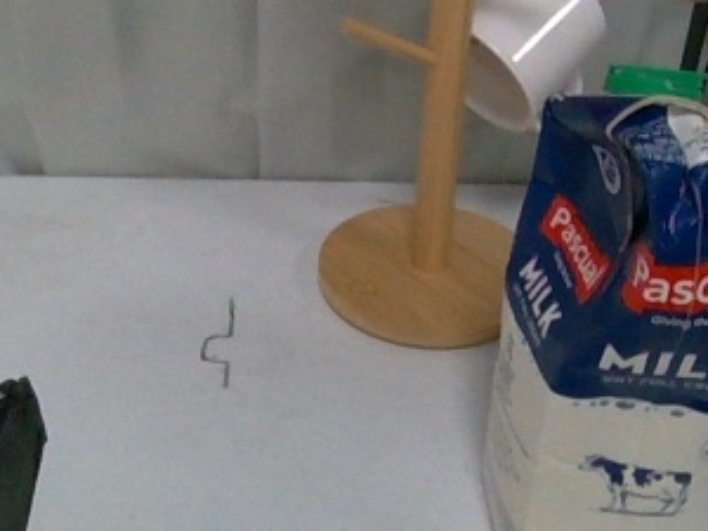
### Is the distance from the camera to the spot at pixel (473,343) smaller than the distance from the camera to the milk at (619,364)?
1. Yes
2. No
2

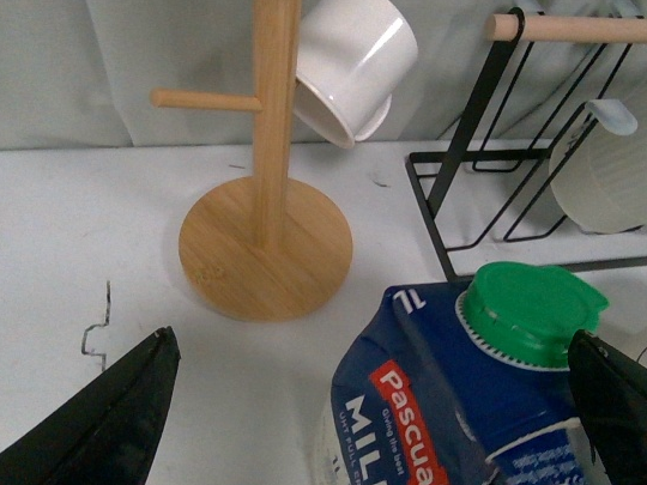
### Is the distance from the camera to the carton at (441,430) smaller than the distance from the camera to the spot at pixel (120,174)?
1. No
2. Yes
2

